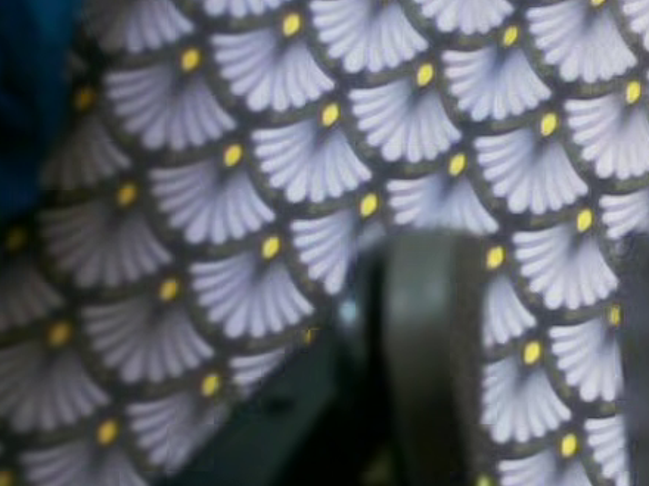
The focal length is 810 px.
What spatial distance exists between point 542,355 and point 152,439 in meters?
0.10

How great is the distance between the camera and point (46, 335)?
0.760 feet

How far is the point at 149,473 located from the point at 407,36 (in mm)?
136

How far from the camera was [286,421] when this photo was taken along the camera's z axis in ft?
0.28

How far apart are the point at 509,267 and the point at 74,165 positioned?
0.381 ft

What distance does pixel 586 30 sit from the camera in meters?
0.23

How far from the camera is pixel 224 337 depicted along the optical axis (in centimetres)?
22.8

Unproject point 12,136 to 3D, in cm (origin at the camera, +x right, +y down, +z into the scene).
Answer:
(-7.2, -2.4, 22.7)

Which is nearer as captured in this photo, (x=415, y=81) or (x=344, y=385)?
(x=344, y=385)

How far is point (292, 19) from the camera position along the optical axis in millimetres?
240

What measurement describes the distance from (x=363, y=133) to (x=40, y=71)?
0.255ft

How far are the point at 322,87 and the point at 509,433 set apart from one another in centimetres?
10.8

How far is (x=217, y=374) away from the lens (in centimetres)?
22.6

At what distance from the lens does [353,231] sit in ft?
0.75

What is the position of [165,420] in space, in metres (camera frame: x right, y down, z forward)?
(-0.040, 0.047, 0.225)

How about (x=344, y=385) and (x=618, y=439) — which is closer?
(x=344, y=385)

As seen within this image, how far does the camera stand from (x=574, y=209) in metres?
0.22

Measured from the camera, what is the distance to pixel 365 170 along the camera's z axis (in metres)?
0.23

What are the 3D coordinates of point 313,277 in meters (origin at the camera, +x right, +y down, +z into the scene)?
(-0.002, 0.010, 0.228)

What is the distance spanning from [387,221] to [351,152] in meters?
0.02

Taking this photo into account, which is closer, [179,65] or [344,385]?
[344,385]
